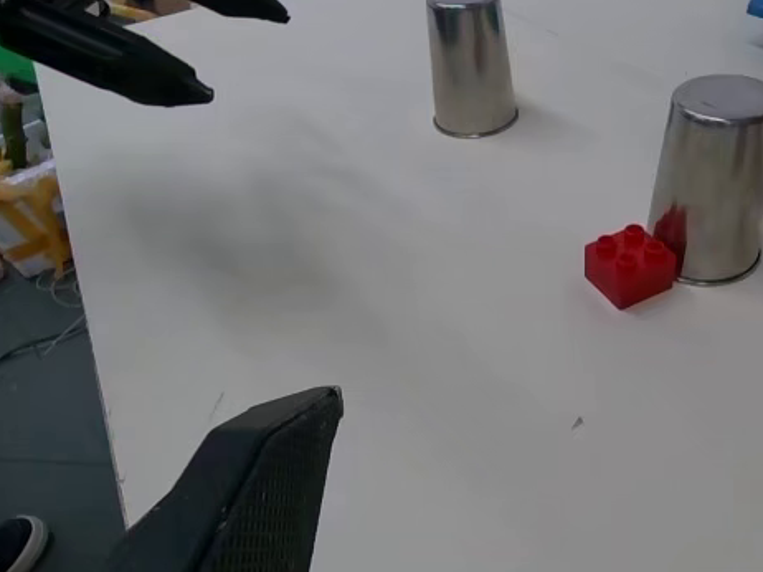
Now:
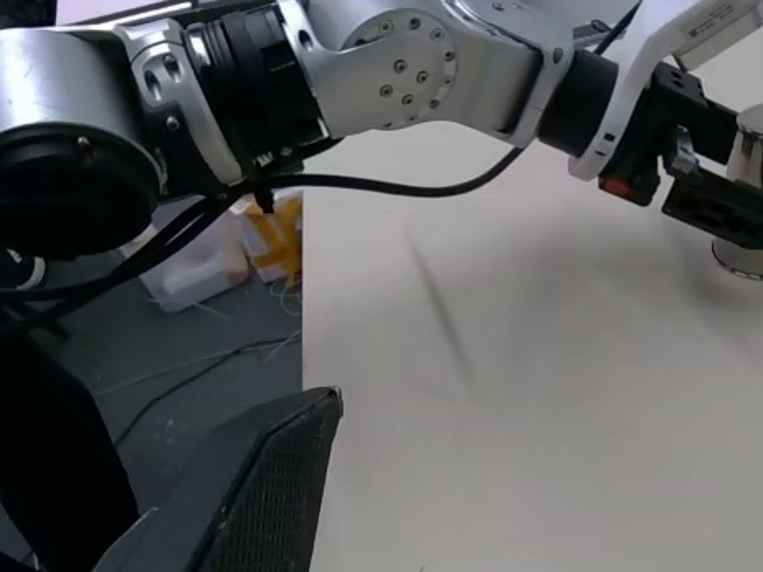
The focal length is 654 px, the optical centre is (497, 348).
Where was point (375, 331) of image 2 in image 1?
[150, 227]
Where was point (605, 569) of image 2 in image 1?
[389, 353]
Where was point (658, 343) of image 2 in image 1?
[416, 192]
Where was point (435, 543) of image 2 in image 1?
[235, 369]
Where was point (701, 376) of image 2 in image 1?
[455, 209]
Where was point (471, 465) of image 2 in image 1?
[261, 308]
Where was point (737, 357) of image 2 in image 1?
[483, 192]
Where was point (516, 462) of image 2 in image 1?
[302, 298]
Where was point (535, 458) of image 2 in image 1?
[320, 293]
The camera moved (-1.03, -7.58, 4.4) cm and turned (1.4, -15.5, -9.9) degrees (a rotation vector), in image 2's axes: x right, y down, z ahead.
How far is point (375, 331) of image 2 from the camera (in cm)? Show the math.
Same point in image 1: (150, 227)
Lens distortion: small
With the camera's turn undone = (150, 227) rotated by (-1.4, 15.5, 9.9) degrees = (374, 216)
Shift in y = 216 − 331 = -115 px
Pixels from centre = 216 − 348 = -132 px
Depth = (focal length × move down − pixels from centre × move ahead) / shift = (654 × (-7.58) − (-132) × 4.4) / (-115) = (-4957.32 − (-580.8)) / (-115) = -4376.52 / (-115) = 38.1 cm
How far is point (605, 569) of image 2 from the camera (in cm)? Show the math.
Same point in image 1: (389, 353)
Lens distortion: small
With the camera's turn undone = (389, 353) rotated by (-1.4, 15.5, 9.9) degrees = (566, 366)
Shift in y = 366 − 569 = -203 px
Pixels from centre = 366 − 348 = 18 px
Depth = (focal length × move down − pixels from centre × move ahead) / shift = (654 × (-7.58) − 18 × 4.4) / (-203) = (-4957.32 − 79.2) / (-203) = -5036.52 / (-203) = 24.8 cm
